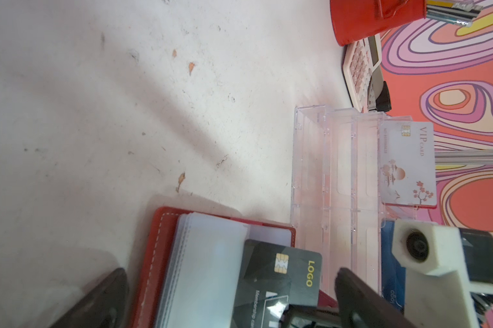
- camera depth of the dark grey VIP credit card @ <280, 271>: 14.3 cm
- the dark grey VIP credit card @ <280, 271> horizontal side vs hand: right
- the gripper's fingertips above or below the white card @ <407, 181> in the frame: below
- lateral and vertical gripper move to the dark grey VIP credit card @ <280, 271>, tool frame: 3.3 cm right; 3.9 cm down
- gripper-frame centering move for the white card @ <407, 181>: 21.0 cm right; 5.0 cm down
